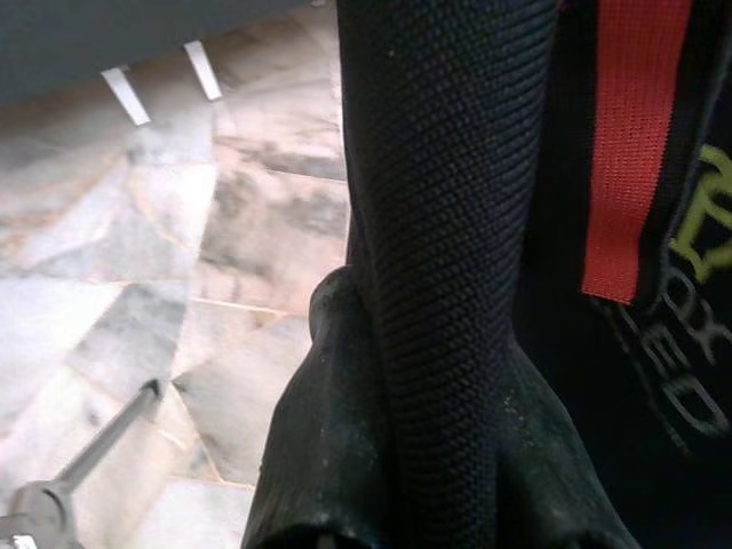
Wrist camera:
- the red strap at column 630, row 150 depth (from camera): 3.7 inches
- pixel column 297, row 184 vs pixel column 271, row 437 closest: pixel column 271, row 437
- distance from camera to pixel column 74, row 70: 34.6 inches
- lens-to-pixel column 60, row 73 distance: 34.4 inches
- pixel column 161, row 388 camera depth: 31.3 inches
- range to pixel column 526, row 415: 2.4 inches
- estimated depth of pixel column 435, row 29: 2.0 inches
